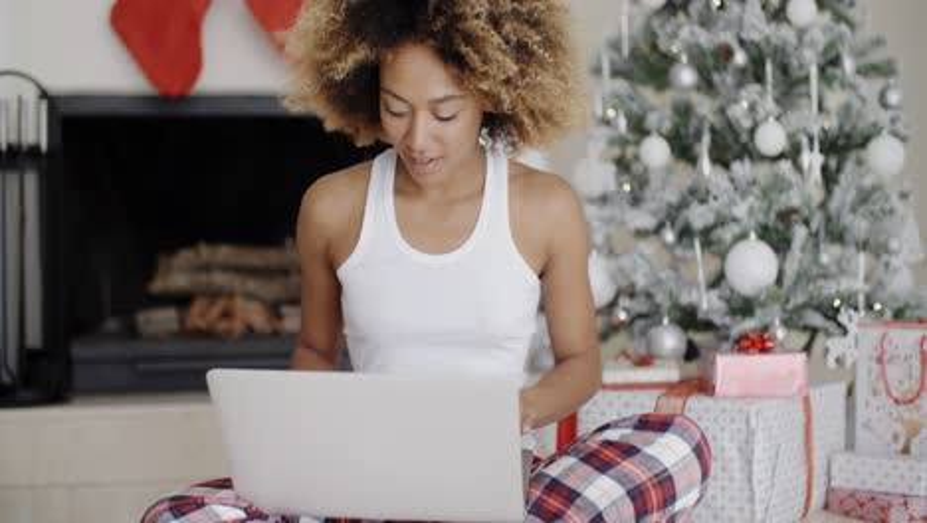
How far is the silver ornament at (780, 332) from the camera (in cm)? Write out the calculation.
Edges: (773, 318), (783, 342)
Real span ≈ 4.6 cm
Span in the image = √((783 − 773)² + (342 − 318)²) = 26 px
Focal length ≈ 1490 px
Distance from the camera = focal length × real span / span in the image = 1490 × 4.6 / 26 = 263.6 cm
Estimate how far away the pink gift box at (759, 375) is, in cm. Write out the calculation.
Edges: (710, 375), (807, 373)
Real span ≈ 15.5 cm
Span in the image = √((807 − 710)² + (375 − 373)²) = 97 px
Distance from the camera = focal length × real span / span in the image = 1490 × 15.5 / 97 = 238.1 cm
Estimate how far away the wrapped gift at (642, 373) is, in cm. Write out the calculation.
Edges: (603, 370), (682, 370)
Real span ≈ 12.9 cm
Span in the image = 682 − 603 = 79 px
Distance from the camera = focal length × real span / span in the image = 1490 × 12.9 / 79 = 243.3 cm
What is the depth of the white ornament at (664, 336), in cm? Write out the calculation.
Edges: (664, 317), (664, 359)
Real span ≈ 7.8 cm
Span in the image = 359 − 317 = 42 px
Distance from the camera = focal length × real span / span in the image = 1490 × 7.8 / 42 = 276.7 cm
